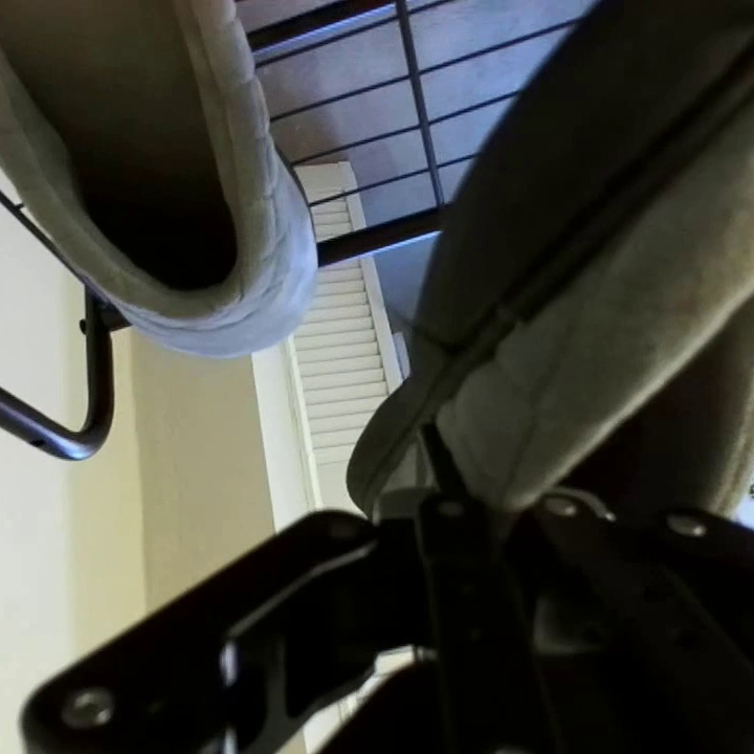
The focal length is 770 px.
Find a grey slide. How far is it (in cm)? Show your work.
Pixel: (106, 85)
Edge pixels: (22, 199), (267, 111)
Size in pixels = √((267 - 22)² + (199 - 111)²) = 260 px
Real size ≈ 8.9 cm
Depth = focal length · real size / size in pixels = 770 · 8.9 / 260 = 26.4 cm
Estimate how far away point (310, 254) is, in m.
0.355
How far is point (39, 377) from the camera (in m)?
0.987
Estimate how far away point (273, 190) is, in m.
0.275
